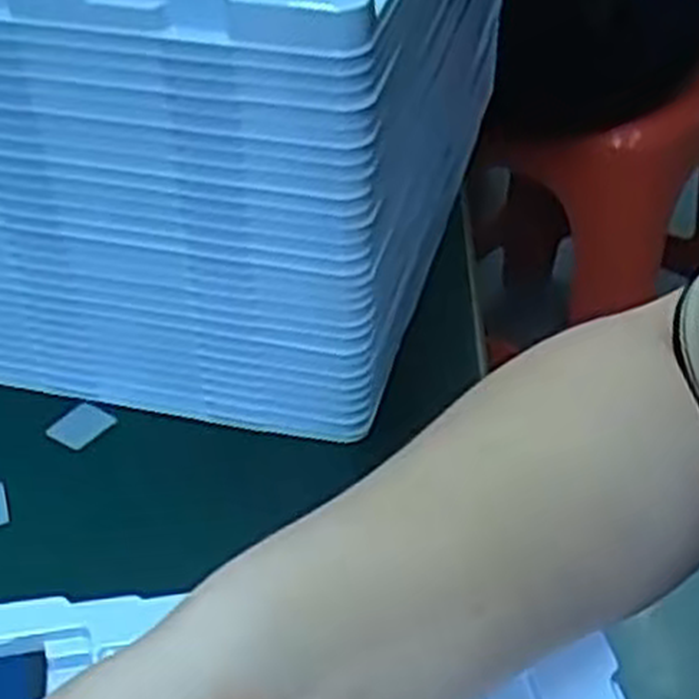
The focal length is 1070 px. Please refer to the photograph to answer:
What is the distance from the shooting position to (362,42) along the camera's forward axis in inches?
13.44

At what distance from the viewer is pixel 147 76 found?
36.3 cm

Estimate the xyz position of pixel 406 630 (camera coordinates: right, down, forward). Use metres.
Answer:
(0.013, 0.066, 0.243)

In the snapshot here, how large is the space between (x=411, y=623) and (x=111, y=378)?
9.73 inches

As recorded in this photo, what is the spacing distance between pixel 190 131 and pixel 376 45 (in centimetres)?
7.0

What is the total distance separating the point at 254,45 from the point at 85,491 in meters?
0.196

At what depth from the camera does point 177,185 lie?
38.8 centimetres

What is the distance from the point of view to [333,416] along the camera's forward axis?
0.438 m

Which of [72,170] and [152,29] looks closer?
[152,29]

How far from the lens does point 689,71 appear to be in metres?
1.196

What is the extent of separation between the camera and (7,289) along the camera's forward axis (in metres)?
0.444

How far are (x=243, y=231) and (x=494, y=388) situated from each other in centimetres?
11.3

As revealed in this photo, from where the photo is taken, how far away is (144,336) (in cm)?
43.7

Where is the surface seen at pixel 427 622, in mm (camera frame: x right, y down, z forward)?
(18, 65, 248)

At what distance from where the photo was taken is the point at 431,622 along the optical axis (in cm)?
24.8

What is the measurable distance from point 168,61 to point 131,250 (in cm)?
8.0

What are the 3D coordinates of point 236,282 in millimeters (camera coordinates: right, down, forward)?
(-43, -24, 408)

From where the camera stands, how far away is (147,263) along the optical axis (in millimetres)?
413
